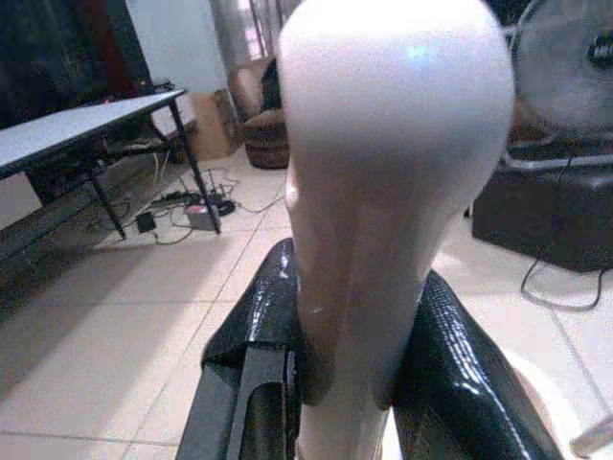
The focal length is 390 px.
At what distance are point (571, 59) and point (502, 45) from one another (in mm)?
1171

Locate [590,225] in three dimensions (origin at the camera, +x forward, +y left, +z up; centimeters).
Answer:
(101.9, -73.3, 1.3)

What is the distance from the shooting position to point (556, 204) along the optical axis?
105.2cm

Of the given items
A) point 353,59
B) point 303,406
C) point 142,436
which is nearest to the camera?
point 353,59

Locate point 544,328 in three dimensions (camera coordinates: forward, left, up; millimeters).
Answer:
(965, -580, -241)

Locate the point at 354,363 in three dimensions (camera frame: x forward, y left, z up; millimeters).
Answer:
(63, -7, -21)

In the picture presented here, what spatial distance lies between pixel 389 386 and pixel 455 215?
1.30 inches

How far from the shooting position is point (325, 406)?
0.073 metres

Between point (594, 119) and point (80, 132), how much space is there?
135.3 centimetres

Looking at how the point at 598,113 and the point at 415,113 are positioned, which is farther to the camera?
the point at 598,113

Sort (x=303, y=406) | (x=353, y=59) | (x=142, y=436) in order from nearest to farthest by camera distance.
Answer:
(x=353, y=59), (x=303, y=406), (x=142, y=436)

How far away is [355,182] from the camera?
58 millimetres

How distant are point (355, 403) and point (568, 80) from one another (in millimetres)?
1188

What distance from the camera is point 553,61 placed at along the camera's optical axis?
978 mm

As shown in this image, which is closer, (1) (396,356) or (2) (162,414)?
(1) (396,356)

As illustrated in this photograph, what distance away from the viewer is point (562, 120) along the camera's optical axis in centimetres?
102.0

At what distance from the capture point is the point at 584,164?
40.82 inches

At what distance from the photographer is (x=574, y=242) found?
1060 mm

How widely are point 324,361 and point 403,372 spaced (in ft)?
0.051

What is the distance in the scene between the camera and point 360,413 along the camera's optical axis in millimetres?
74

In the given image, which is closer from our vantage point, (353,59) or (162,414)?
(353,59)

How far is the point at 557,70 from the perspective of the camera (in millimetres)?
981

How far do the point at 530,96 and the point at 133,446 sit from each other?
1300 mm
